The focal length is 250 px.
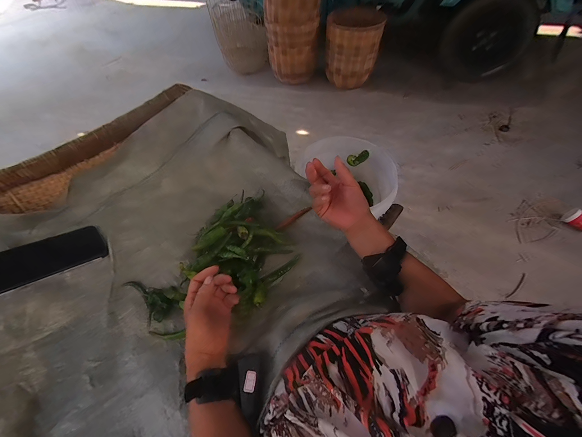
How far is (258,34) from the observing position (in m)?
1.798

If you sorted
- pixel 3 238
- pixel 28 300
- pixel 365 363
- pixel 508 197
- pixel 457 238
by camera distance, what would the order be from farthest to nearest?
1. pixel 508 197
2. pixel 457 238
3. pixel 3 238
4. pixel 28 300
5. pixel 365 363

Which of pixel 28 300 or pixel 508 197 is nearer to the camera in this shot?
pixel 28 300

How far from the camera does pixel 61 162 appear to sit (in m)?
0.489

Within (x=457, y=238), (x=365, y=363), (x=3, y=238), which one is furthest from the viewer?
(x=457, y=238)

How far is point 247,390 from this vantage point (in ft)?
1.089

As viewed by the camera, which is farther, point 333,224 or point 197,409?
point 333,224

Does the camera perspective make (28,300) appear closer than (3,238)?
Yes

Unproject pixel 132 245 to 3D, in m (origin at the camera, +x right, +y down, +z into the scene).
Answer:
(-0.326, 0.056, 0.509)

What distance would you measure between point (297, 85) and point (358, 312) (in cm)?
177.6

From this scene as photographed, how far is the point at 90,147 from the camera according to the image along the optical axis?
51.3 cm

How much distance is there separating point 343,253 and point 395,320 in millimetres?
189

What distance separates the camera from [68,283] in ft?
1.503

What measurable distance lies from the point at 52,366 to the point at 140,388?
0.480ft

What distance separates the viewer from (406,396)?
0.735 feet

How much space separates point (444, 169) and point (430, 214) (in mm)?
343

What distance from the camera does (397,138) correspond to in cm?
160.8

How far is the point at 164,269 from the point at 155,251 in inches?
1.86

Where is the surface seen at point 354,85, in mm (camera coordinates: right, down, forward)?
(423, -879, 1641)

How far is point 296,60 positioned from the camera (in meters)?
1.587

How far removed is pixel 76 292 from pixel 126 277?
0.084 m

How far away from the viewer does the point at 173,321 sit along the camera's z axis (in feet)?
1.450

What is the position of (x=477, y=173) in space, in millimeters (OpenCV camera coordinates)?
(970, -232, 1285)
